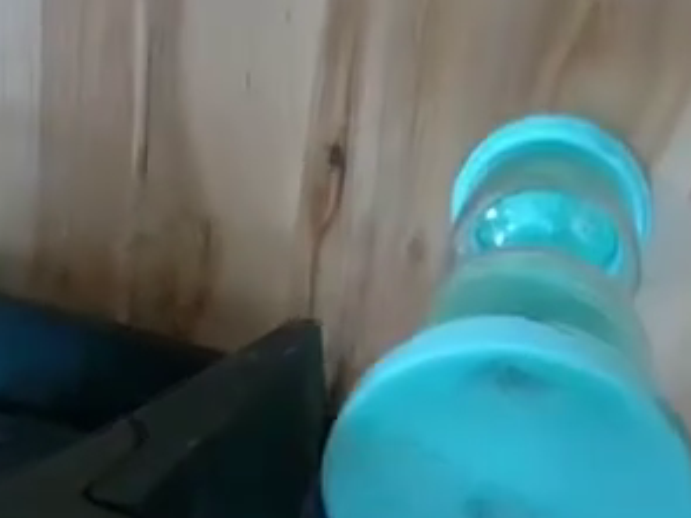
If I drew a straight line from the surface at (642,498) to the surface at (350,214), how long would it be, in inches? 4.6 in.
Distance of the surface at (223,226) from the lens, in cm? 19.8 cm.
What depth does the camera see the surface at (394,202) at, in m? 0.181 m.
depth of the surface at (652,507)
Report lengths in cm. 7.8 cm.
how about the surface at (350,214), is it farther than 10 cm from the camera Yes.
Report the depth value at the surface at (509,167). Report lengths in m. 0.150 m.
